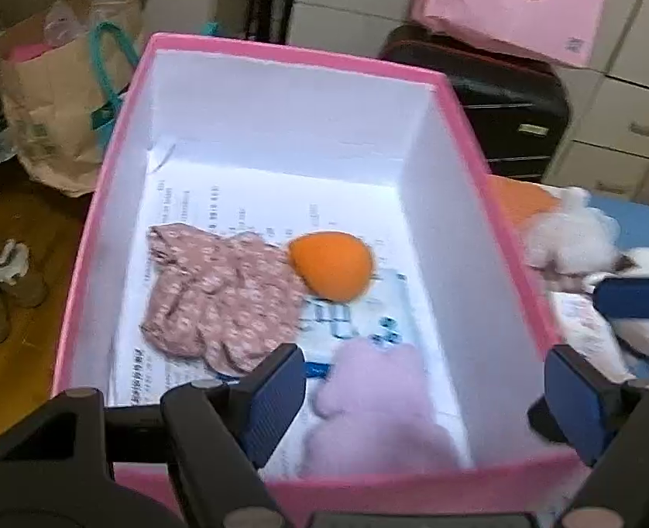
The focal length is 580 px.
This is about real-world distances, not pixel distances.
The vector from the point at (217, 268) to the point at (260, 446) has a length of 7.8in.
By my estimate, the point at (260, 446) is 4.6in from the camera.
The point at (446, 399) and the point at (596, 56) differ in depth, and the closer of them is the point at (446, 399).
The distance between the lens and the point at (217, 268) is 12.1in.
Straight-line distance, the point at (596, 56) to the point at (79, 319): 46.4in.
The point at (531, 326) lies at roughly 10.1in from the camera.
